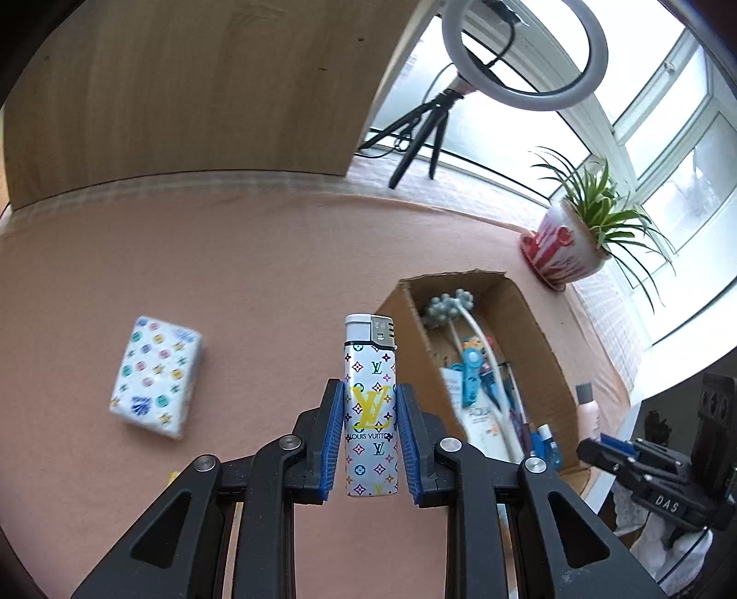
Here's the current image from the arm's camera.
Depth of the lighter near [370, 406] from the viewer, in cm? ~11.1 cm
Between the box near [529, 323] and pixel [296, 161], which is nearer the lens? The box near [529, 323]
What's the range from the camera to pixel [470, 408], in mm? ~231 mm
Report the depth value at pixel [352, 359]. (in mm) ~118 mm
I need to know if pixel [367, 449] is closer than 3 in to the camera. No
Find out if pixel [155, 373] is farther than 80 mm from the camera Yes
